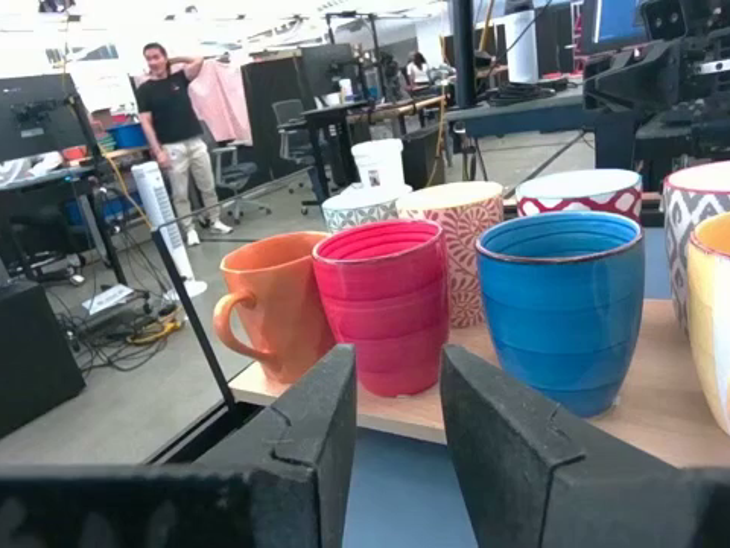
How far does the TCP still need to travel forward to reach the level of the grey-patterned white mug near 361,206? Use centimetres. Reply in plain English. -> 32.1 centimetres more.
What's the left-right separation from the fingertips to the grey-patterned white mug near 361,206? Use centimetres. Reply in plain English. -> Maybe 0.5 centimetres to the left.
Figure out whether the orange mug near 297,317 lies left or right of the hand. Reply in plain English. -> Looks like left.
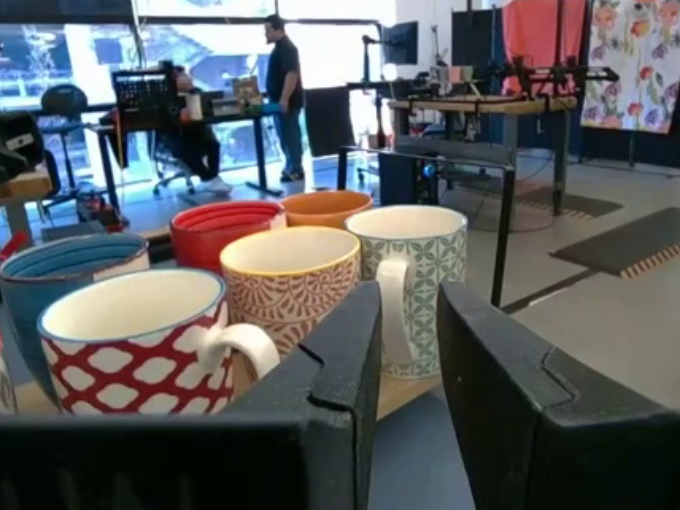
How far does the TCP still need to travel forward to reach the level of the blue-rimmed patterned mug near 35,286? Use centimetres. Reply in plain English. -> 16.8 centimetres more.
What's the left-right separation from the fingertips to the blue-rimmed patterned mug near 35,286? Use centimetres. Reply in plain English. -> Maybe 20.6 centimetres to the left.
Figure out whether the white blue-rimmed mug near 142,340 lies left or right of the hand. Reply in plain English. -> Looks like left.
